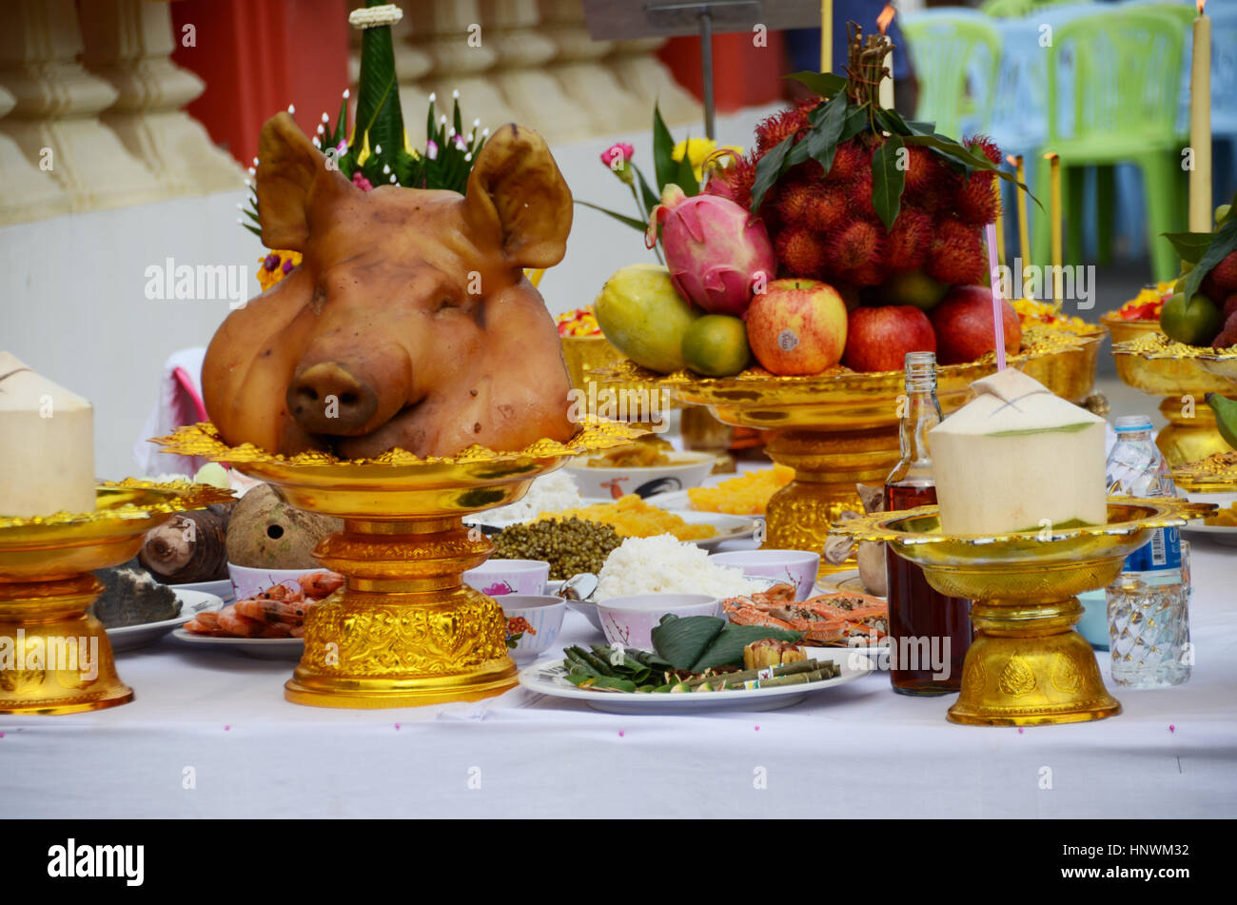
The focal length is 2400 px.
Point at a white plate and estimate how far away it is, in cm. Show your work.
Pixel: (685, 702)
Endpoints: (520, 682), (873, 668)
Size in pixels = √((873 - 520)² + (682 - 668)²) = 353 px
True size ≈ 22.9 cm
Depth = focal length × true size / size in pixels = 2400 × 22.9 / 353 = 155.7 cm
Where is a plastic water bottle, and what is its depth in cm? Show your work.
Pixel: (1147, 574)
Endpoints: (1137, 416), (1154, 687)
Size in pixels = √((1154 - 1137)² + (687 - 416)²) = 272 px
True size ≈ 18.1 cm
Depth = focal length × true size / size in pixels = 2400 × 18.1 / 272 = 159.7 cm
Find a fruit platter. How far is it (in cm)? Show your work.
Pixel: (827, 292)
Endpoints: (685, 403), (990, 140)
Size in pixels = √((990 - 685)² + (403 - 140)²) = 403 px
True size ≈ 34.5 cm
Depth = focal length × true size / size in pixels = 2400 × 34.5 / 403 = 205.5 cm
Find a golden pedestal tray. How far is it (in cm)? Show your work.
Pixel: (400, 564)
Endpoints: (392, 705), (407, 453)
Size in pixels = √((407 - 392)² + (705 - 453)²) = 252 px
True size ≈ 17.2 cm
Depth = focal length × true size / size in pixels = 2400 × 17.2 / 252 = 163.8 cm
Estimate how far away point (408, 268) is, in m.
1.638
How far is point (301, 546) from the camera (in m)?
1.881
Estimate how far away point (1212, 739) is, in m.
1.456
